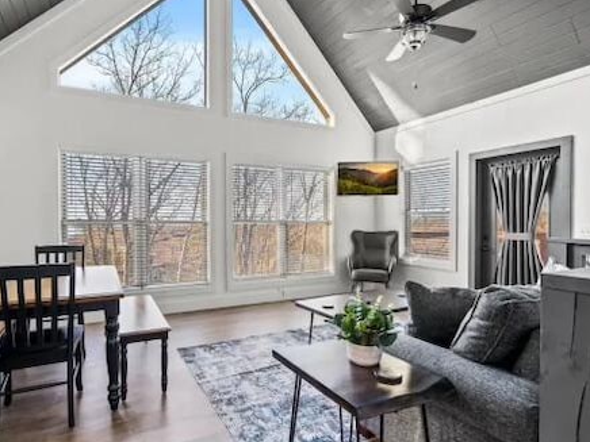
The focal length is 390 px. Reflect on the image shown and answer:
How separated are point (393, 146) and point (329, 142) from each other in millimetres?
1042

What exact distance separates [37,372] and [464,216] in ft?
16.7

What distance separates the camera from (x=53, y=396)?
2.53m

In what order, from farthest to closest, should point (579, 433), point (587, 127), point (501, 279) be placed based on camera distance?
point (501, 279)
point (587, 127)
point (579, 433)

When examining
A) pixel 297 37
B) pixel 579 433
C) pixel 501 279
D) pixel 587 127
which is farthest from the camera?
pixel 297 37

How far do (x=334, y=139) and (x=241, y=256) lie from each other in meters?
2.39

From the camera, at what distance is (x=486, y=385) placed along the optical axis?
161cm

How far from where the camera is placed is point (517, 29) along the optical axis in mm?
4182

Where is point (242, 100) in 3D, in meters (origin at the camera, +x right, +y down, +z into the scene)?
(-0.76, -1.70, 5.54)

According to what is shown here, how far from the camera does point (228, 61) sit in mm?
5307

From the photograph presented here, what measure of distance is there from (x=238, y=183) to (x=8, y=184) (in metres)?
2.73

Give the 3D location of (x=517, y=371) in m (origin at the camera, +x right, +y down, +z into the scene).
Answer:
(0.92, 0.63, 1.73)

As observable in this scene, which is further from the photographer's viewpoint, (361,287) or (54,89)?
(361,287)

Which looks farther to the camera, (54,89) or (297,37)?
(297,37)

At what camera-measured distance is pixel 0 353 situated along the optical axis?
202 cm

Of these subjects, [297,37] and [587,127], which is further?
[297,37]

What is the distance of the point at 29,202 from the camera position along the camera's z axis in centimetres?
401

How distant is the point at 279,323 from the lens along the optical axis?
4495mm

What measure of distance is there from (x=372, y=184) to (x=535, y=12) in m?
2.94

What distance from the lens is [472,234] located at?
17.4 ft

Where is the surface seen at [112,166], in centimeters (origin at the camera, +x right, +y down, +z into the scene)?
(-219, -65, 452)

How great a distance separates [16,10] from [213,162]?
2.59 meters

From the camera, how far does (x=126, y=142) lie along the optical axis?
457 cm
